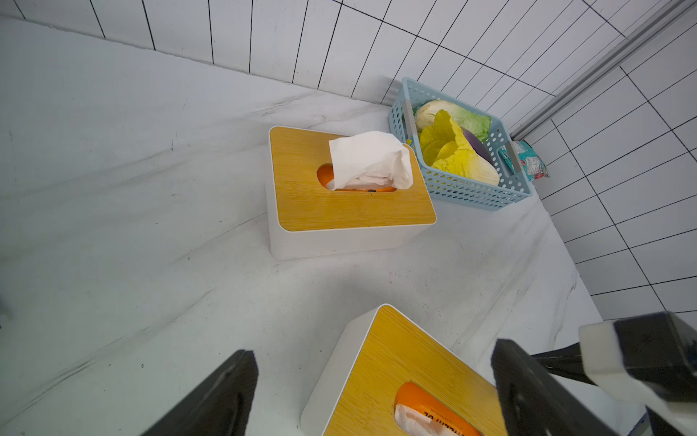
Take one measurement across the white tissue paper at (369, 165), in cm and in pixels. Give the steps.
Real size: about 6.5 cm
Opposite edges: (369, 132), (370, 188)
Size in pixels = sqrt((370 - 369)^2 + (188 - 132)^2) = 56 px
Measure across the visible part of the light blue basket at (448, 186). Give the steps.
Real size: about 32.0 cm
Opposite edges: (389, 123), (530, 186)
Size in pixels = sqrt((530 - 389)^2 + (186 - 123)^2) = 154 px
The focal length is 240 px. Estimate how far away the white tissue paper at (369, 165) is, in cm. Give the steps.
Depth = focal length * real size / size in pixels = 240 * 6.5 / 56 = 27.9 cm
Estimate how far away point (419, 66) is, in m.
0.528
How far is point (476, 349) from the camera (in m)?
0.394
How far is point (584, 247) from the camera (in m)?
0.663
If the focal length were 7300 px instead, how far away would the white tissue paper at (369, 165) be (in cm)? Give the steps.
Depth = focal length * real size / size in pixels = 7300 * 6.5 / 56 = 847.3 cm
